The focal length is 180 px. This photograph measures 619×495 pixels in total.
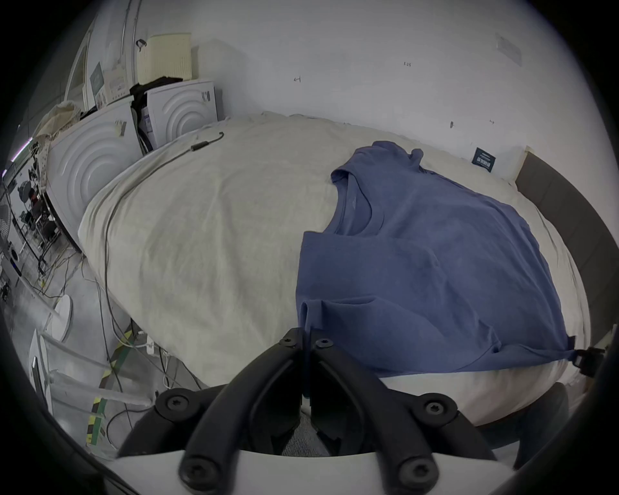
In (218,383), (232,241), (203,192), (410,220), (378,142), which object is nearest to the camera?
(218,383)

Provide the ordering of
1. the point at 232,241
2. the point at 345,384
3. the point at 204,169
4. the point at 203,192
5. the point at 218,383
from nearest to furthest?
the point at 345,384, the point at 218,383, the point at 232,241, the point at 203,192, the point at 204,169

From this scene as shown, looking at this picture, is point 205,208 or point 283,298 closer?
point 283,298

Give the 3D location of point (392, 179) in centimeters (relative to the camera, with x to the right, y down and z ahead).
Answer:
(16.8, -13.9, 33.2)

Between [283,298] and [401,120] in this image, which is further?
[401,120]

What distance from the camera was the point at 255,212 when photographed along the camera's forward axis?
25.1cm

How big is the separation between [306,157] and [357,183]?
171 millimetres

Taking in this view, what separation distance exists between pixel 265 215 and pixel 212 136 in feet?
2.002

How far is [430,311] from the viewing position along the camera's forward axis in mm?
161

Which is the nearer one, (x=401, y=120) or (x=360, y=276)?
(x=360, y=276)

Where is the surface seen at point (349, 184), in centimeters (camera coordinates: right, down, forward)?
(6.7, -10.7, 28.8)

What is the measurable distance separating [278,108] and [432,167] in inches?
42.09

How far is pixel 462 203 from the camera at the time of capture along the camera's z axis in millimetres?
306

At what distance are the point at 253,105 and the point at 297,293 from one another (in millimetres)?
1423

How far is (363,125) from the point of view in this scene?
0.937 metres

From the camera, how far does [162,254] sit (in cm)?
19.6

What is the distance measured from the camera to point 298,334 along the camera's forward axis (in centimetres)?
9.6

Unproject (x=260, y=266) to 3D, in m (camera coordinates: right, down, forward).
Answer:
(-0.053, 0.019, 0.193)

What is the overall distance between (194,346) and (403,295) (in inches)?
8.24

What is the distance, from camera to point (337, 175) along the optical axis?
312mm

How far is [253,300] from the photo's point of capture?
0.546 ft

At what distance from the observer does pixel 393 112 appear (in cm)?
81.2

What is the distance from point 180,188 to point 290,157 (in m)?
0.255
